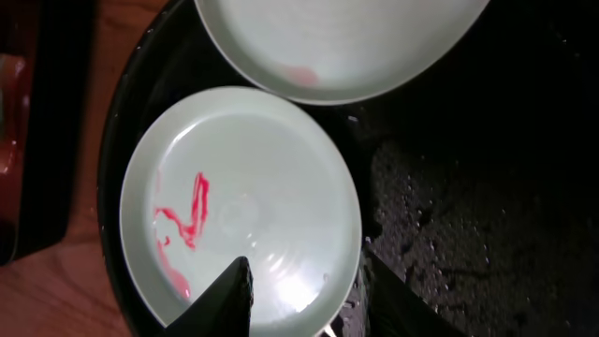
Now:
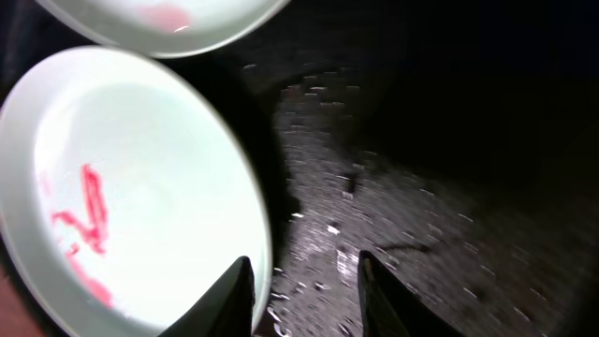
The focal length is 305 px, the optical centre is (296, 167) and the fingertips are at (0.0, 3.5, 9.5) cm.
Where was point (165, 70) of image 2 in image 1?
[298, 109]
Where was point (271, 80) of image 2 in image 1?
[374, 134]
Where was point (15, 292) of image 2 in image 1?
[109, 272]
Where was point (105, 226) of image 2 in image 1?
[202, 224]
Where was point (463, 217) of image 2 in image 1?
[513, 254]
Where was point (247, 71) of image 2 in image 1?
[355, 124]
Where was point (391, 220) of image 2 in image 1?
[454, 250]
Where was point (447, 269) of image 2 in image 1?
[497, 296]
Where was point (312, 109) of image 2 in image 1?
[401, 158]
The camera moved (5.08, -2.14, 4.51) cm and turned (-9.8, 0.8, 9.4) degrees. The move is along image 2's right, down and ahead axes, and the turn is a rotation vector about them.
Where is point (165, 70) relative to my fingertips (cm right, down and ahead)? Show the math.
In image 1: (298, 109)
Lens distortion: small
Corrected for the turn = (298, 109) rotated by (9.8, -0.8, -9.4) degrees = (279, 54)
Parallax in x = 279 - 165 = 114 px
Pixels from centre = 279 - 296 = -17 px
Depth = (focal length * move right - pixels from centre * move ahead) / parallax = (305 * 5.08 - (-17) * 4.51) / 114 = (1549.4 - (-76.67)) / 114 = 1626.07 / 114 = 14.3 cm
Right of the camera = (x - centre x) * depth / focal length = (165 - 296) * 14.3 / 305 = -6.1 cm
Down from the camera = (y - centre y) * depth / focal length = (70 - 167) * 14.3 / 305 = -4.5 cm
From the fingertips = (right, down, depth) - fingertips = (-6.1, -4.5, 14.3) - (0.0, 3.5, 9.5) = (-6.1, -8.0, 4.8) cm
Between the fingers? no
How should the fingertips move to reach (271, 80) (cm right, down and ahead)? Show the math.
In image 1: (374, 134)
Lens distortion: small
Corrected for the turn = (374, 134) rotated by (9.8, -0.8, -9.4) degrees = (361, 68)
Parallax in x = 361 - 271 = 90 px
Pixels from centre = 361 - 296 = 65 px
Depth = (focal length * move right - pixels from centre * move ahead) / parallax = (305 * 5.08 - 65 * 4.51) / 90 = (1549.4 - 293.15) / 90 = 1256.25 / 90 = 14.0 cm
Right of the camera = (x - centre x) * depth / focal length = (271 - 296) * 14.0 / 305 = -1.1 cm
Down from the camera = (y - centre y) * depth / focal length = (80 - 167) * 14.0 / 305 = -4.0 cm
From the fingertips = (right, down, depth) - fingertips = (-1.1, -4.0, 14.0) - (0.0, 3.5, 9.5) = (-1.1, -7.5, 4.5) cm
Between the fingers? no
